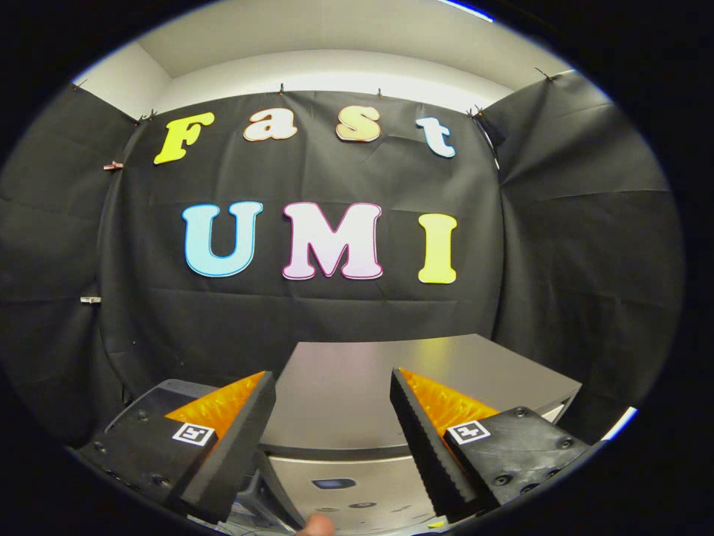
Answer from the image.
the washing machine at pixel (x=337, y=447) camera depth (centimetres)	15
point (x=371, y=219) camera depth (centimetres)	89
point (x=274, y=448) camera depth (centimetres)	14
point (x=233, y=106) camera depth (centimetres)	80
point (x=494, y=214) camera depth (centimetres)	94
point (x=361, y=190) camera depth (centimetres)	89
